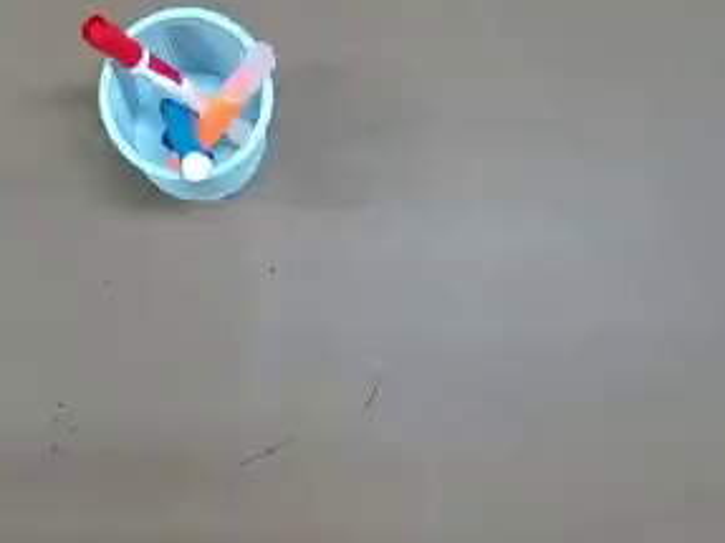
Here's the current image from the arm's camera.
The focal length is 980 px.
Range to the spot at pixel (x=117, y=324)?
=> 23.8 inches
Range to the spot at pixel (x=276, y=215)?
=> 24.3 inches
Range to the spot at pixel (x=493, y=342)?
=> 24.3 inches
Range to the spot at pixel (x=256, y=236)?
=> 24.2 inches
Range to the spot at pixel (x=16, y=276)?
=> 23.7 inches
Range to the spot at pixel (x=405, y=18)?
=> 24.8 inches
